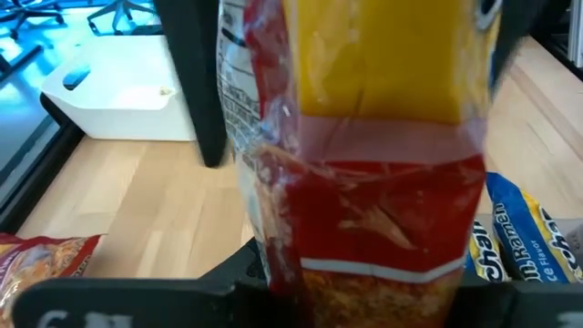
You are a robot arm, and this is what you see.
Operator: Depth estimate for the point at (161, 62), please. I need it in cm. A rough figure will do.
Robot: 45 centimeters
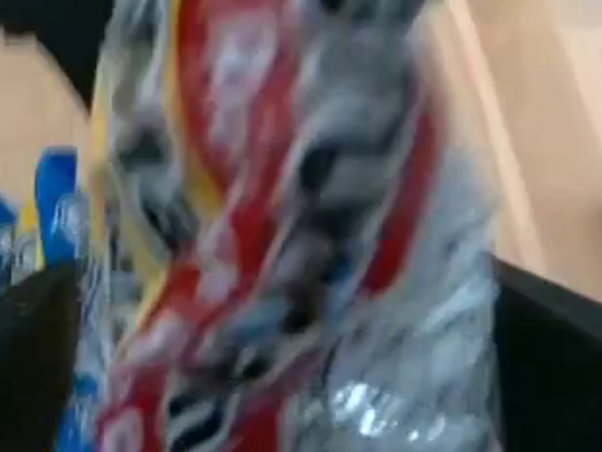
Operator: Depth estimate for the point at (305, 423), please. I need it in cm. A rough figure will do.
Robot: 8 centimeters
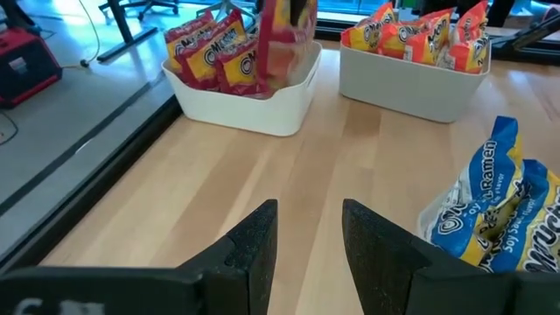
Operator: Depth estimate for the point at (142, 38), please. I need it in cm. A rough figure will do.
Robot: 277 centimeters
